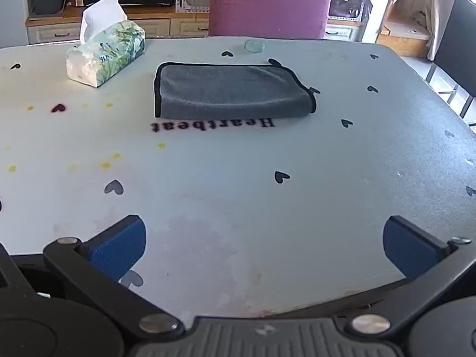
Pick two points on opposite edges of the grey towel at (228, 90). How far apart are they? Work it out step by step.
Actual span ≈ 29.7 cm
Endpoints: (155, 92), (307, 88)
Span in the image = √((307 − 155)² + (92 − 88)²) = 152 px
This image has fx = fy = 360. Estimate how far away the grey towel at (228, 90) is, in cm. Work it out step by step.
Distance from the camera = focal length × actual span / span in the image = 360 × 29.7 / 152 = 70.3 cm
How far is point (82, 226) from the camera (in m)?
0.423
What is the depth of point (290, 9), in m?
2.113
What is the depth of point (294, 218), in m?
0.500
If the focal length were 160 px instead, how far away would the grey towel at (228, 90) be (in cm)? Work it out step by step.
Distance from the camera = focal length × actual span / span in the image = 160 × 29.7 / 152 = 31.3 cm
